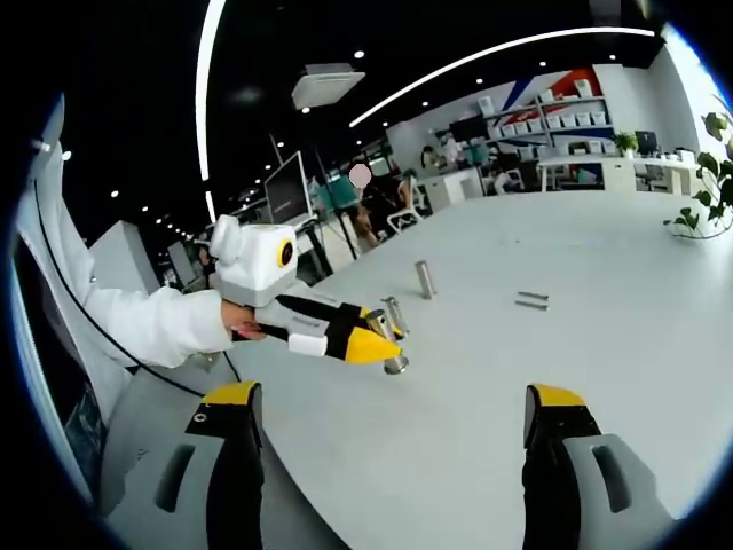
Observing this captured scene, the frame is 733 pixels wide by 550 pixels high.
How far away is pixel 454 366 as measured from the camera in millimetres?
258

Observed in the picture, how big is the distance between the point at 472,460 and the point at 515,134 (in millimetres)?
5709

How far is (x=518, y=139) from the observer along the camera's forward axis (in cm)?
393.3

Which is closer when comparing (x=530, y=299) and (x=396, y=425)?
(x=396, y=425)

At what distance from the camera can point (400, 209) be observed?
248.0 cm

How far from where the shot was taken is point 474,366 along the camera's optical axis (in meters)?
0.246

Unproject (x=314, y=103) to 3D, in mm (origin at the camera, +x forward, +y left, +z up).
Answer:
(3278, 1164, 3059)

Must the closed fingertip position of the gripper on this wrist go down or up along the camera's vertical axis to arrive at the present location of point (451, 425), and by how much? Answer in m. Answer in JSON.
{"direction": "down", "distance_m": 0.072}

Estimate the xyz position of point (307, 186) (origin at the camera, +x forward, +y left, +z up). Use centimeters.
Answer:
(76.7, 25.5, 32.4)

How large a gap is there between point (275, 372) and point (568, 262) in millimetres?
545

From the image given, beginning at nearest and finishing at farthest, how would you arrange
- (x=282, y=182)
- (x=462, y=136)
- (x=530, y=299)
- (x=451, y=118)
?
(x=530, y=299), (x=282, y=182), (x=462, y=136), (x=451, y=118)

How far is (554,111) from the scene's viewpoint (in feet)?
9.923

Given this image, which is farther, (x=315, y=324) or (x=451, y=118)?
(x=451, y=118)

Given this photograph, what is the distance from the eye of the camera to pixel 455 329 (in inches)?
12.49

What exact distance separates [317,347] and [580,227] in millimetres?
619

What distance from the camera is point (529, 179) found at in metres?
3.715

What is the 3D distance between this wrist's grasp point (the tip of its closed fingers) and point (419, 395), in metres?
0.132

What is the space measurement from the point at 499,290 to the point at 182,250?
565.8 centimetres

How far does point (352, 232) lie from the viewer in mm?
2498

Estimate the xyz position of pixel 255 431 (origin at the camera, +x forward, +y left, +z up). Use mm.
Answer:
(72, 49, -59)

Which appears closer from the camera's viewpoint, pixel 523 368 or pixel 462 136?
pixel 523 368

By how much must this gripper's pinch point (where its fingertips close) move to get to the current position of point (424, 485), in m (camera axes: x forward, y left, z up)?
(0.016, -0.031, -0.104)

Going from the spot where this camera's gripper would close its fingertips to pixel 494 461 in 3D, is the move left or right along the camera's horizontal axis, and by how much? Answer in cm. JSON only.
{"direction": "right", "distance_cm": 8.7}

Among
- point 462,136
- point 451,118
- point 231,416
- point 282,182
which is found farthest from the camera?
point 451,118

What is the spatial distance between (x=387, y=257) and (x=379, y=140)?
5.286 m

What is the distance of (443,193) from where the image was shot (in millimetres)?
3448

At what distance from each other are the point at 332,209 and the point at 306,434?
6.823ft
